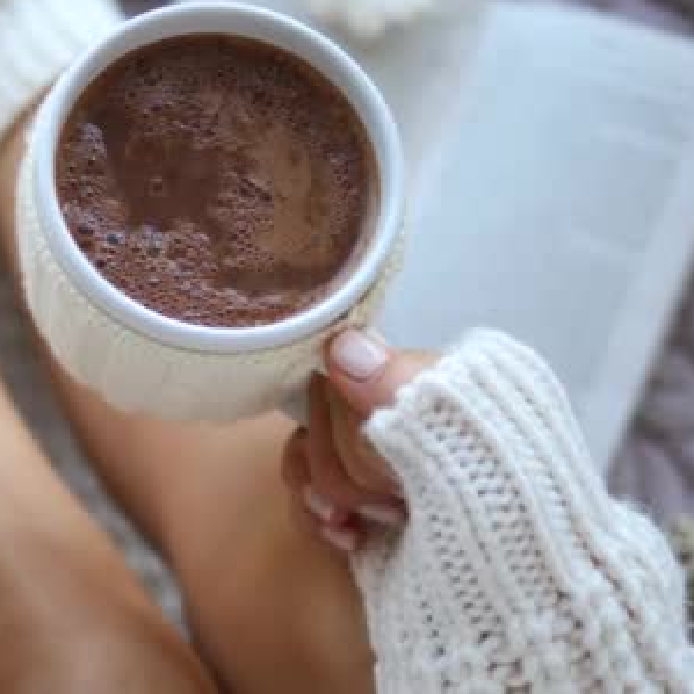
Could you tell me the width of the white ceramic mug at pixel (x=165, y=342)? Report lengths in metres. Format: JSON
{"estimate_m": 0.096}
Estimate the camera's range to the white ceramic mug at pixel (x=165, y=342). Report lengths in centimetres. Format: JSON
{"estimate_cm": 51.1}
